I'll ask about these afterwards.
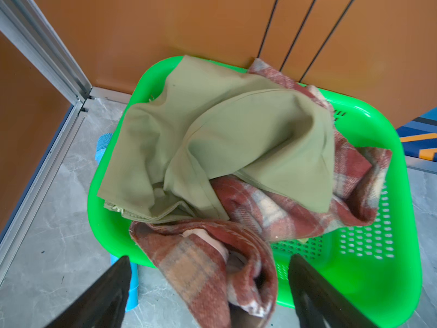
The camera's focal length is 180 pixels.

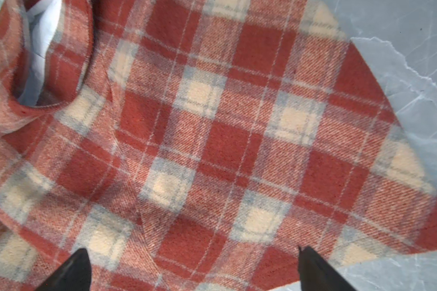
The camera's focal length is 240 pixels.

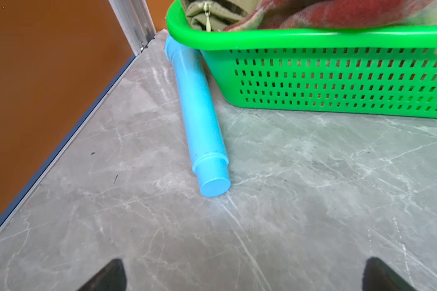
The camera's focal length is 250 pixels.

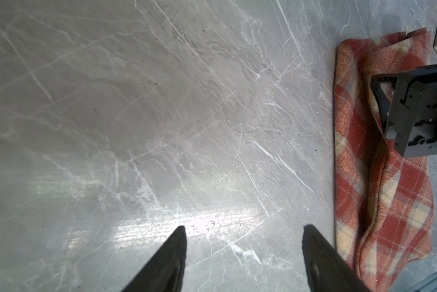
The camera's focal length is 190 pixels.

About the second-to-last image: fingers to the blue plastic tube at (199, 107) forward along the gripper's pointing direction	6in.
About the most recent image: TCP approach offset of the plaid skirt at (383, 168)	5in.
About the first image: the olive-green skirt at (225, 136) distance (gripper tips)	5in.
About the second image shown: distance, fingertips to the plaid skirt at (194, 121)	6in.
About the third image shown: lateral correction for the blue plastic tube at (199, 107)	Left.
